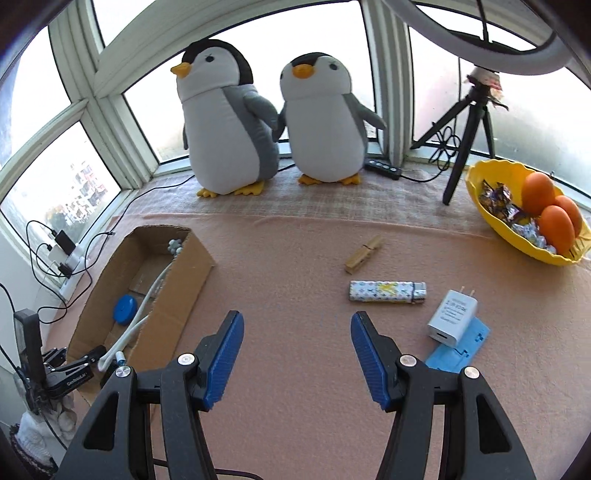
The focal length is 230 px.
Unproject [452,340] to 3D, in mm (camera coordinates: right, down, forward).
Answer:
(138, 74, 158)

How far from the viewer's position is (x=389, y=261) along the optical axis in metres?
0.25

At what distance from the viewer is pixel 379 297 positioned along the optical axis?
0.22 m

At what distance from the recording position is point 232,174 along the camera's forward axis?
368 mm

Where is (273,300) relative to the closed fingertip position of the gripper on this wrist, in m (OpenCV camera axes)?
(-0.028, 0.012, 0.123)

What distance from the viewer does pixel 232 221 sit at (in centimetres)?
35.2

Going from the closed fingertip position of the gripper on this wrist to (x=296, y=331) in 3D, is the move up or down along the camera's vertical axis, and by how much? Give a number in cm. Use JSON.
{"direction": "down", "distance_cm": 3.9}

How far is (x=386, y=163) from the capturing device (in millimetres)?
367

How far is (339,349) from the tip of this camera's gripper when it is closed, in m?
0.10

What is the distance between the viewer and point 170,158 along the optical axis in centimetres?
57.3

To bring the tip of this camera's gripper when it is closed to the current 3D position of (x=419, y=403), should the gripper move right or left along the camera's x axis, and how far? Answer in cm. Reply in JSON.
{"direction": "right", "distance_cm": 3.6}

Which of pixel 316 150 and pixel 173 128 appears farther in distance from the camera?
pixel 173 128

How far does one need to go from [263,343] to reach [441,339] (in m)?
0.18

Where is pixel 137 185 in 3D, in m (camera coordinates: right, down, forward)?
(-0.509, -0.230, 0.576)

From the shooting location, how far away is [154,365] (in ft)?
0.64

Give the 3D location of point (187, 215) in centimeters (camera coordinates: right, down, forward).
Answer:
(-21.2, -8.1, 40.0)

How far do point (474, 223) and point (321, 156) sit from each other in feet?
0.82

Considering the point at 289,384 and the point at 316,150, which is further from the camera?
the point at 316,150

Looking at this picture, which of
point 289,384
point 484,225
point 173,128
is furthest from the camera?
point 173,128

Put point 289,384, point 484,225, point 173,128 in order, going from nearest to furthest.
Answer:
point 289,384, point 484,225, point 173,128

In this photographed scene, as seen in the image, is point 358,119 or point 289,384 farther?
point 358,119

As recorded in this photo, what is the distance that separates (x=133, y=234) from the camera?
312mm

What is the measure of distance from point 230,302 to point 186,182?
1.284ft

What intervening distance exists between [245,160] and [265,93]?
0.16 m

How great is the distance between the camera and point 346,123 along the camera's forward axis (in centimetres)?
27.5
